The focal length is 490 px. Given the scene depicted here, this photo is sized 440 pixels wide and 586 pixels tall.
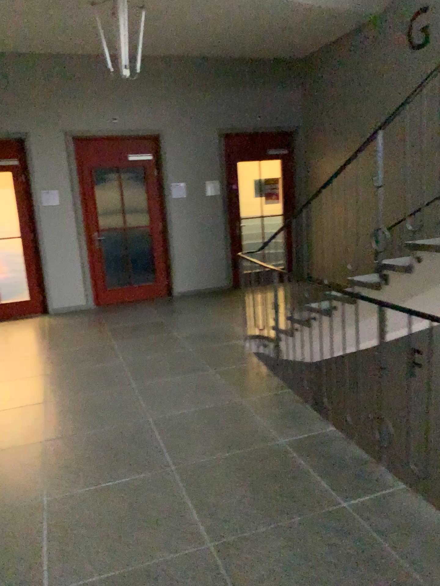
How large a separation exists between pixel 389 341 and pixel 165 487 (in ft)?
4.59

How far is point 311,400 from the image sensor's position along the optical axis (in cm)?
349

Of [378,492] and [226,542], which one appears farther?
[378,492]

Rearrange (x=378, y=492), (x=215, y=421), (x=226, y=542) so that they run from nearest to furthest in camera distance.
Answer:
(x=226, y=542), (x=378, y=492), (x=215, y=421)

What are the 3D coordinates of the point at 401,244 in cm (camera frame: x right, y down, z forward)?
(123, -28, 331)

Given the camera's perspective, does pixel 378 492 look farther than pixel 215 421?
No

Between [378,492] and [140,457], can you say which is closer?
[378,492]

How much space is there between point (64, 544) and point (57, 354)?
9.64ft

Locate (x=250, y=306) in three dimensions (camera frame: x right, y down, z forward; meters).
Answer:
(0.29, 0.19, 4.55)

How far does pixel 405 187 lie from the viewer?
3205 millimetres

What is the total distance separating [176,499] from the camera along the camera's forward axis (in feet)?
8.08

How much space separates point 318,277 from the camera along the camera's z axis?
422 cm

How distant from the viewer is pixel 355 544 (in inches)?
81.8

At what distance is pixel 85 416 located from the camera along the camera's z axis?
348 centimetres

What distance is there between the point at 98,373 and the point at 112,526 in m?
2.16

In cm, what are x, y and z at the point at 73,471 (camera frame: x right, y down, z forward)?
(-83, 105, 278)

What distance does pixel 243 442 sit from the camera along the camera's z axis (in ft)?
9.82

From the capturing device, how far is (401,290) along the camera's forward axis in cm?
338

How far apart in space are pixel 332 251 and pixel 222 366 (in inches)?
54.3

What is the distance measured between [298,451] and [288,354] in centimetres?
151

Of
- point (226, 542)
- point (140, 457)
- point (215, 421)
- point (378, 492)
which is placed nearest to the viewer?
point (226, 542)

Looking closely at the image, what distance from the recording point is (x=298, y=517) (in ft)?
7.44

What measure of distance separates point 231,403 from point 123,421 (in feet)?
2.54
